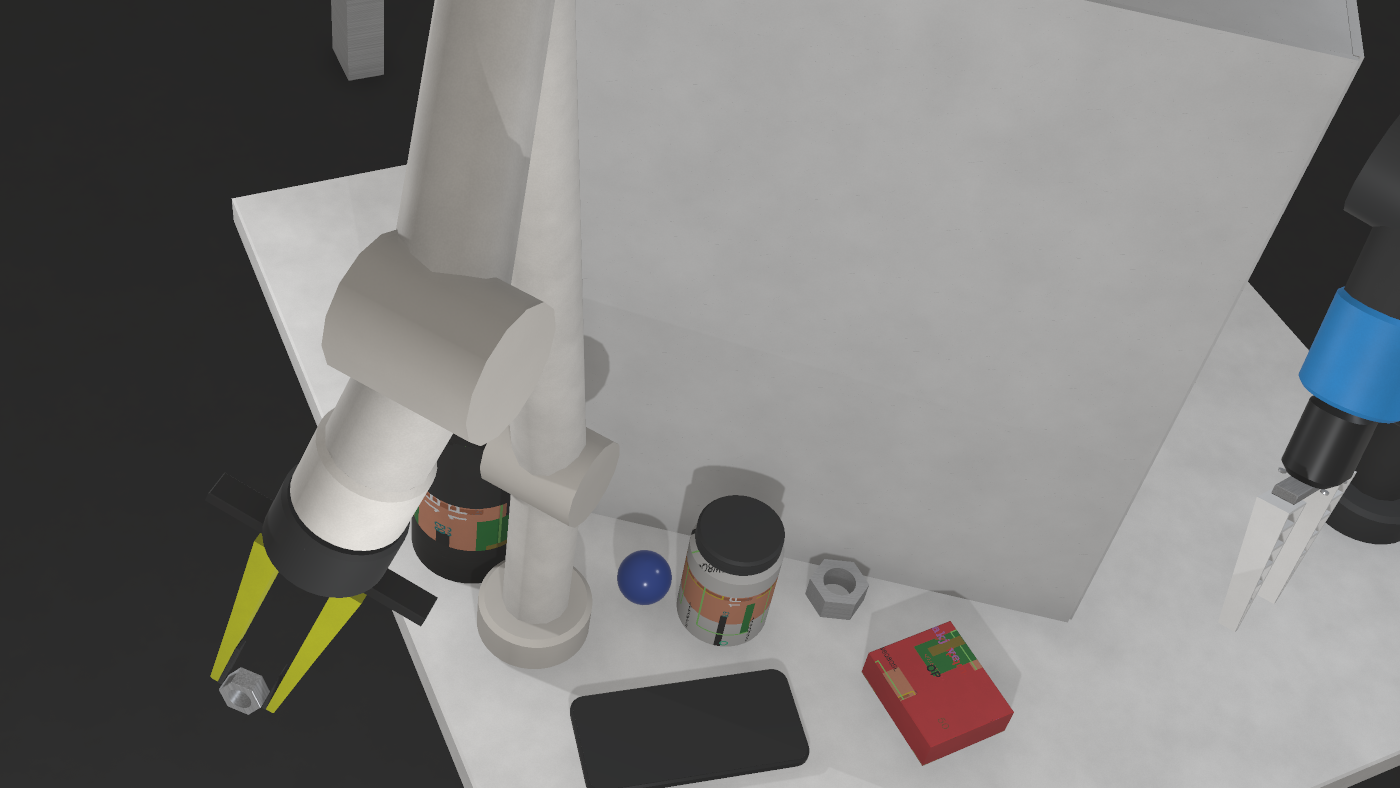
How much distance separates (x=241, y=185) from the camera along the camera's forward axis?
8.379ft

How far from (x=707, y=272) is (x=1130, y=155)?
0.276 m

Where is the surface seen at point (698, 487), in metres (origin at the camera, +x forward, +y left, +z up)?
(1.252, 0.001, -0.068)

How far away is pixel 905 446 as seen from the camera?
46.44 inches

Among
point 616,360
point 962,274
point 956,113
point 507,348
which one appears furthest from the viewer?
point 616,360

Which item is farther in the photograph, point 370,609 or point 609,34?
point 370,609

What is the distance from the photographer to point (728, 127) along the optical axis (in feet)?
3.304

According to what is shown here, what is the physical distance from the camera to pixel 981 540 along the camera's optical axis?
4.060 ft

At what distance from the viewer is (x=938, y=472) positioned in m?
1.193

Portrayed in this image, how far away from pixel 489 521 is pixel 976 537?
0.350 m

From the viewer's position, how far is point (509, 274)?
2.172ft

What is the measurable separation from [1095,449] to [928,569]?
7.20 inches

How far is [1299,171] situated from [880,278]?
25.5cm

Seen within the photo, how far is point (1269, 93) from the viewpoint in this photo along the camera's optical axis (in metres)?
0.923

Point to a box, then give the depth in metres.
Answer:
(936, 692), 1.199 metres

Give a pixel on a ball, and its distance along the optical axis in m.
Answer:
(644, 577), 1.220 m

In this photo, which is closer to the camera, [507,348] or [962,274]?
[507,348]

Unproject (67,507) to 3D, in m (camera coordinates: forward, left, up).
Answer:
(2.132, 0.788, -0.141)

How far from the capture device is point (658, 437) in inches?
48.03
